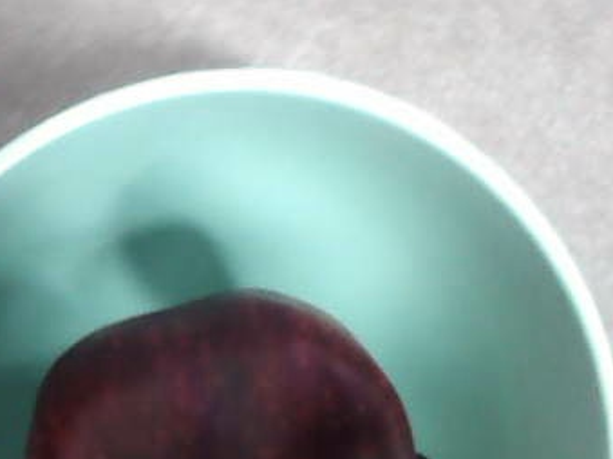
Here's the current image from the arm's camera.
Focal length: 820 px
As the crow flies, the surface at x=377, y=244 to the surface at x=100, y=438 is 75 mm.
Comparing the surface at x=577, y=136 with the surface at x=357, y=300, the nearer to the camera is the surface at x=357, y=300.
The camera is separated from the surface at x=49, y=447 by 104 mm.
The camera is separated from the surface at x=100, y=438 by 102 mm.
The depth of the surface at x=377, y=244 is 161 mm.
